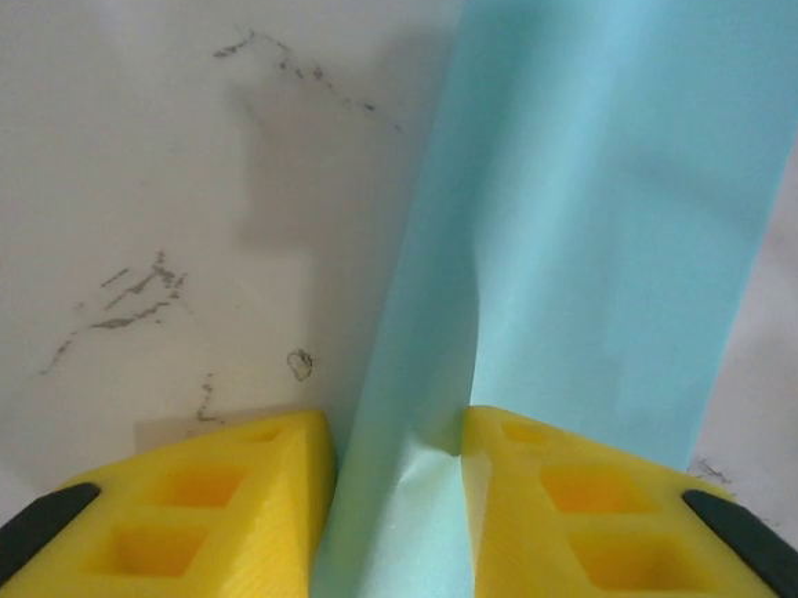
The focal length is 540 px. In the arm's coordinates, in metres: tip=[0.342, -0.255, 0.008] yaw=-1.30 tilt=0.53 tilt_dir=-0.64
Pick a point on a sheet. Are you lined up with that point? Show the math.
Sheet: at (606, 184)
Where the gripper would land: (390, 432)
Gap right in the picture ≈ 0.045 m
Gap up in the picture ≈ 0.043 m
Picture right, in the arm's axes = (cos(yaw), sin(yaw)) = (cos(-1.30), sin(-1.30)) = (0.267, -0.964)
Picture up, in the arm's axes = (-sin(yaw), cos(yaw)) = (0.964, 0.267)
Move = gap right · picture right + gap up · picture up = 0.045 · (0.267, -0.964) + 0.043 · (0.964, 0.267) = (0.053, -0.032) m
Goal = tip + move = (0.342, -0.255) + (0.053, -0.032) = (0.395, -0.287) m
Distance to move = √(0.053² + (-0.032)²) = 0.062 m
Lined up (within 0.02 m)? 0.062 ≥ 0.02, so no
